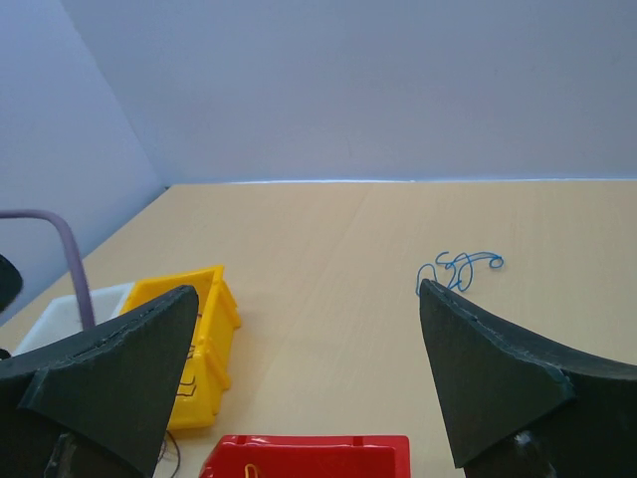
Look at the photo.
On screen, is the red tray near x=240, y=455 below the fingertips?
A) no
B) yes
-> B) yes
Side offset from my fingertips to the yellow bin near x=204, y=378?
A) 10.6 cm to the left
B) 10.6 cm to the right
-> A) 10.6 cm to the left
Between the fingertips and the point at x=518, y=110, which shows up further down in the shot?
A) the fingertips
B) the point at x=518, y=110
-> A) the fingertips
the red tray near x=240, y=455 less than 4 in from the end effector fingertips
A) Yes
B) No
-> B) No
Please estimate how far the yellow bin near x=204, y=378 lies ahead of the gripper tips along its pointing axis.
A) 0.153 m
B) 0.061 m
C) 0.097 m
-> B) 0.061 m
